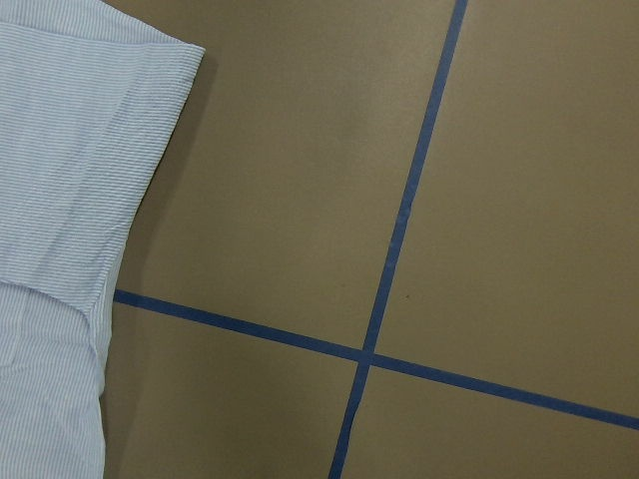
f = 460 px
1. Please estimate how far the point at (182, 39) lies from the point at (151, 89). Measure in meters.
0.049 meters or so.
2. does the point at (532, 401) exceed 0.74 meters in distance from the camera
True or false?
false
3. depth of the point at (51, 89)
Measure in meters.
Approximately 0.359 meters.
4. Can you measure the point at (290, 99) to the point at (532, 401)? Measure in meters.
They're about 0.323 meters apart.
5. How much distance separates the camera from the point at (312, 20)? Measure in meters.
It's about 0.380 meters away.
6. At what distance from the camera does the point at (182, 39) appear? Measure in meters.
Close to 0.372 meters.
